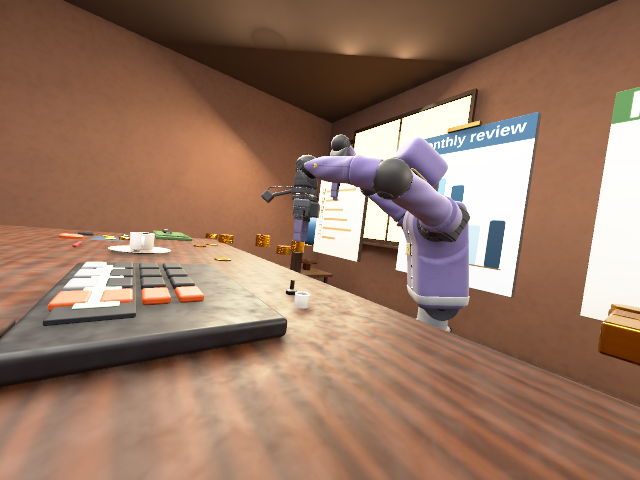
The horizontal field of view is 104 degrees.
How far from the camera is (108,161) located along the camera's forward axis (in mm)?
2863

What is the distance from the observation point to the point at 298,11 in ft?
7.668

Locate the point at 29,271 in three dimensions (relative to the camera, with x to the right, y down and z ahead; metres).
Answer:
(-0.722, 0.078, 0.622)

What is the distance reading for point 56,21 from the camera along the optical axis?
8.274ft

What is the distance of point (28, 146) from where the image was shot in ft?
8.191

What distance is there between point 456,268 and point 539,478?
565mm

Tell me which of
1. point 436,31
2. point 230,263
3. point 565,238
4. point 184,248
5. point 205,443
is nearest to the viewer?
point 205,443

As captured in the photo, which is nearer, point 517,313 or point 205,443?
point 205,443

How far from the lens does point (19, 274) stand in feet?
1.933

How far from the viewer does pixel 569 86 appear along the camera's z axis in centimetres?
208.6

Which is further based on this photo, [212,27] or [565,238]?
[212,27]

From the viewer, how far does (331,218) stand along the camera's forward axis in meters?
2.295

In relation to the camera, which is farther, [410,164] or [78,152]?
[78,152]

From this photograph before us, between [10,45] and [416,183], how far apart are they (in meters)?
4.021

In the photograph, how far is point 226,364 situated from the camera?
1.065ft

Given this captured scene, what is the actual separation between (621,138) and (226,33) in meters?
3.358

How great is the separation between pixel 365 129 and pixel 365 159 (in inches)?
146.93

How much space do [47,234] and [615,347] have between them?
7.067ft

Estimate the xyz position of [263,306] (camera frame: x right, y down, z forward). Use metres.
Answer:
(-0.105, 0.124, 0.465)

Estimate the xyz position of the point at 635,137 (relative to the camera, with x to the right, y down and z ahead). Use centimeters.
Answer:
(115.9, -37.6, 91.9)

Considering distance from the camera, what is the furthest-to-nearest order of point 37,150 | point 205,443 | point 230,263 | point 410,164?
1. point 37,150
2. point 230,263
3. point 410,164
4. point 205,443

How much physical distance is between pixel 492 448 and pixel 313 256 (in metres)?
4.494

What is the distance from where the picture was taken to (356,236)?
2.024m
